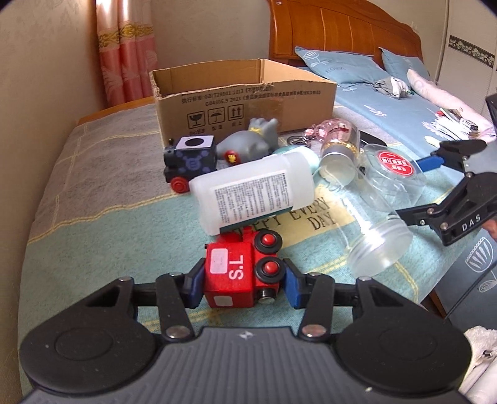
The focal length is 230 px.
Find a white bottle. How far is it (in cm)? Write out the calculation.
Location: (233, 197)
Edges: (245, 163), (261, 217)
Size in pixels = √((261 - 245)² + (217 - 163)²) = 56 px
Actual size ≈ 3.9 cm
Distance from the camera = focal length · actual size / size in pixels = 230 · 3.9 / 56 = 16.0 cm
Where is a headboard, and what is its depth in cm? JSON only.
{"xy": [349, 25], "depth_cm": 114.7}
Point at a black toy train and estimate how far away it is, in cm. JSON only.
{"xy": [192, 157], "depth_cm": 19.9}
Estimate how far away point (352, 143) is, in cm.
23.0
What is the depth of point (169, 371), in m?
0.043
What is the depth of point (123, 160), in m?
0.262
